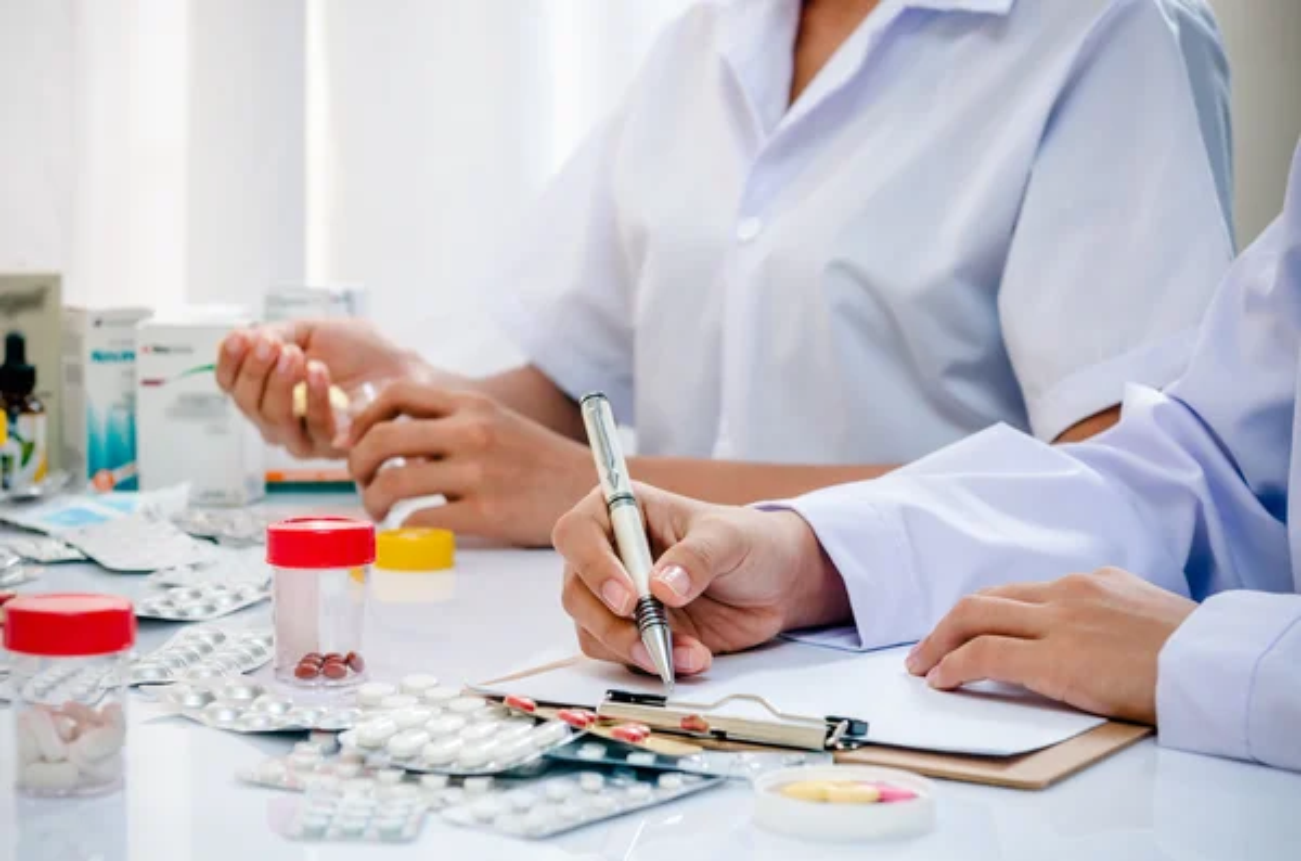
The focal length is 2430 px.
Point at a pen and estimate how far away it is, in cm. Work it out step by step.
Pixel: (627, 530)
Edge pixels: (593, 393), (671, 690)
Size in pixels = √((671 - 593)² + (690 - 393)²) = 307 px
Real size ≈ 14.2 cm
Depth = focal length × real size / size in pixels = 2430 × 14.2 / 307 = 112.4 cm
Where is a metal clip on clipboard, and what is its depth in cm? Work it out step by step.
Pixel: (736, 725)
Edge pixels: (601, 705), (866, 738)
Size in pixels = √((866 - 601)² + (738 - 705)²) = 267 px
Real size ≈ 11.1 cm
Depth = focal length × real size / size in pixels = 2430 × 11.1 / 267 = 101.0 cm
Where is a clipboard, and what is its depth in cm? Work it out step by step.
Pixel: (846, 736)
Edge pixels: (475, 690), (1145, 736)
Size in pixels = √((1145 - 475)² + (736 - 690)²) = 672 px
Real size ≈ 27.7 cm
Depth = focal length × real size / size in pixels = 2430 × 27.7 / 672 = 100.2 cm
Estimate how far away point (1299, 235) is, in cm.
122.0
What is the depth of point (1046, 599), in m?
1.096
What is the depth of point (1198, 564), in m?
1.260
